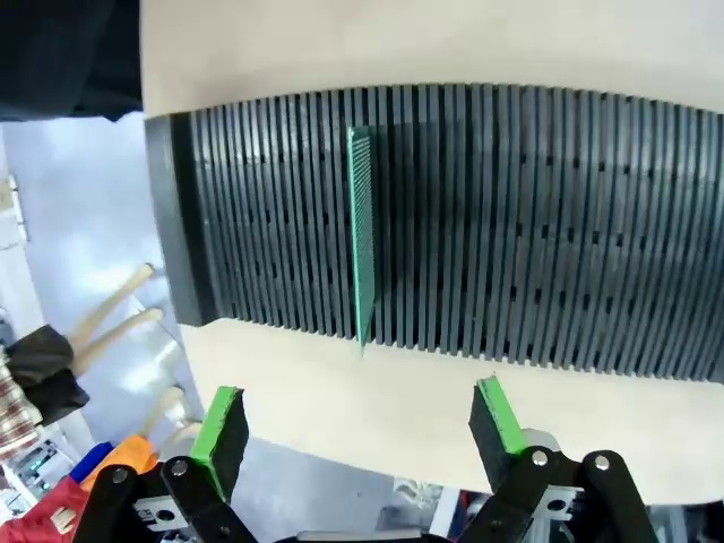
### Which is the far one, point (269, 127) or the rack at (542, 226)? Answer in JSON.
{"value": "point (269, 127)"}

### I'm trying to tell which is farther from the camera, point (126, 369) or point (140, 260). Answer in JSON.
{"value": "point (126, 369)"}

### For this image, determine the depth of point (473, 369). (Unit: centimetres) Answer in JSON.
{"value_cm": 28.0}

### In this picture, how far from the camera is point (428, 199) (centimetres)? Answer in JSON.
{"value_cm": 24.7}

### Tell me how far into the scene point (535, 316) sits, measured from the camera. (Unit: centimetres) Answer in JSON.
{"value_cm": 24.7}

